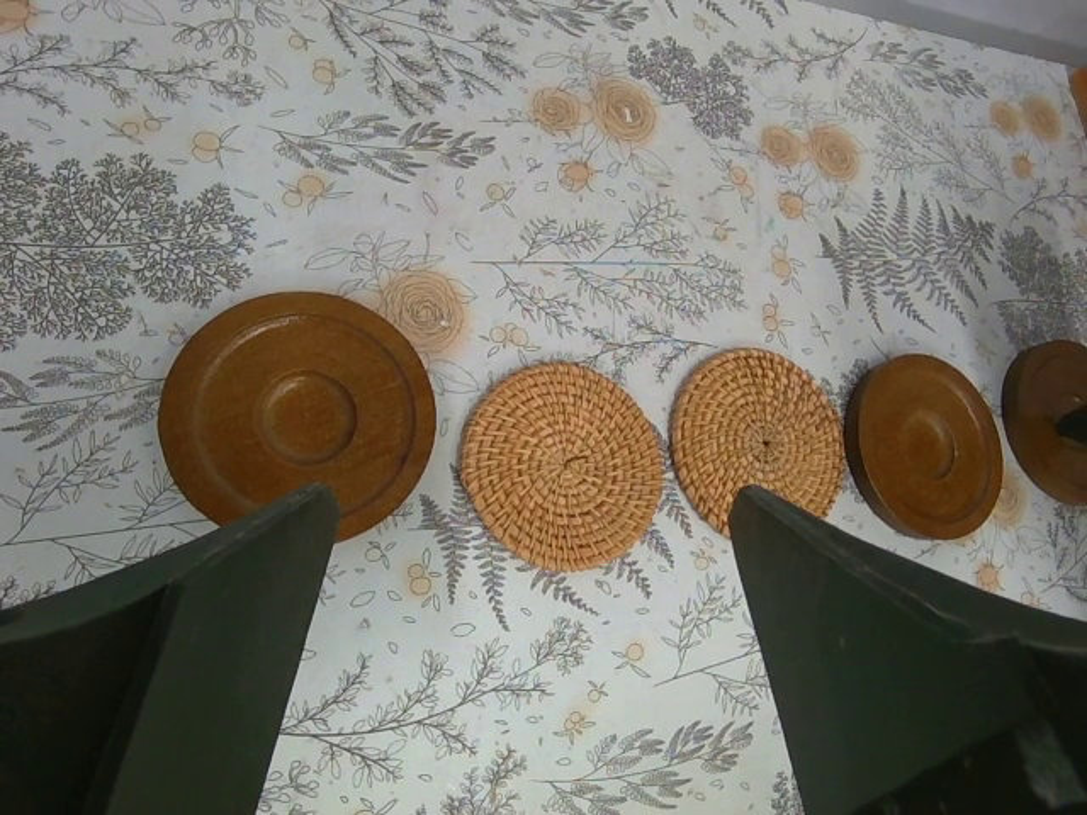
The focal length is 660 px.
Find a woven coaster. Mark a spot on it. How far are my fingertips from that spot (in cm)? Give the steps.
Where the fingertips would meet: pixel (531, 499), depth ≈ 14.9 cm
Woven coaster: pixel (561, 454), depth ≈ 31.2 cm
Ahead = object depth − fingertip depth = 31.2 − 14.9 = 16.3 cm
Right of the fingertips ≈ 1.0 cm
Down from the fingertips ≈ -0.1 cm
Distance = √(ahead² + right² + down²) = √(16.3² + 1.0² + (-0.1)²) = 16.3 cm
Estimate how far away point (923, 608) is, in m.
0.080
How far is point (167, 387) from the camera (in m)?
0.259
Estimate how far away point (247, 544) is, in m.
0.107
